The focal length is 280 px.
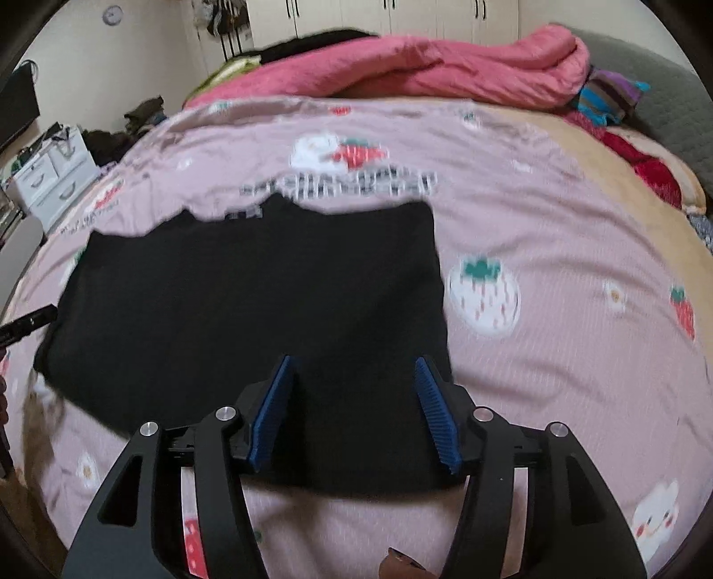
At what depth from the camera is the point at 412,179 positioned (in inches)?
11.58

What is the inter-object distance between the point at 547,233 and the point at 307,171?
29.7cm

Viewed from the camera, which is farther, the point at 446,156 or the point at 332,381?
the point at 446,156

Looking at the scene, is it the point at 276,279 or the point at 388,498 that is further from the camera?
the point at 276,279

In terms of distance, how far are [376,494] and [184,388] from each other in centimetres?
13.2

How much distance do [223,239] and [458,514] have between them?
27.3 centimetres

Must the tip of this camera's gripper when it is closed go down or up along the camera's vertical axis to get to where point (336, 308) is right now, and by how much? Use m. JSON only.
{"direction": "up", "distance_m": 0.026}

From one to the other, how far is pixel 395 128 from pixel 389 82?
15.88 inches

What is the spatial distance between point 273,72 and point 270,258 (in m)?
0.74

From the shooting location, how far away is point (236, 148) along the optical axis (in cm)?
41.6

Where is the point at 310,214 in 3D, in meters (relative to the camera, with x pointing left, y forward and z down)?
(0.041, 0.242, -0.071)

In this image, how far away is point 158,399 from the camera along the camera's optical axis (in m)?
0.14

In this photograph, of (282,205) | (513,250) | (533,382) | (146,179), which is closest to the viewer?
(533,382)

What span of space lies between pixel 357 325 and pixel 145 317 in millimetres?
178

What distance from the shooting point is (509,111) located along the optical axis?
0.61 metres

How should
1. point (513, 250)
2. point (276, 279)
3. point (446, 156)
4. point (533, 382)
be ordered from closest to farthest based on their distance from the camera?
point (533, 382)
point (276, 279)
point (513, 250)
point (446, 156)

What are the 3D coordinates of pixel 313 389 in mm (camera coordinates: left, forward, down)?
(22, 141, 53)

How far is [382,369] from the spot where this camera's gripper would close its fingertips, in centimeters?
2.3

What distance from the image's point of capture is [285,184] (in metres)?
0.32

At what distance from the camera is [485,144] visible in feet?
1.21

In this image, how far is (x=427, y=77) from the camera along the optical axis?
62.4 centimetres

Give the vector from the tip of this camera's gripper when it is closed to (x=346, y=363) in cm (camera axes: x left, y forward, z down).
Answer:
(0.6, 2.0, 0.3)

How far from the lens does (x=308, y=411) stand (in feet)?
0.44

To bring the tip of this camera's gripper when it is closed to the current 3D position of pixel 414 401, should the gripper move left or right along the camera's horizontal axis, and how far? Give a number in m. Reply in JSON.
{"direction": "right", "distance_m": 0.030}

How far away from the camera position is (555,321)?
16.7 centimetres

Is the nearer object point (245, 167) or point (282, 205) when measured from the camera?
point (282, 205)

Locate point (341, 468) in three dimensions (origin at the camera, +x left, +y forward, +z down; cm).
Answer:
(0.7, 11.7, 8.8)
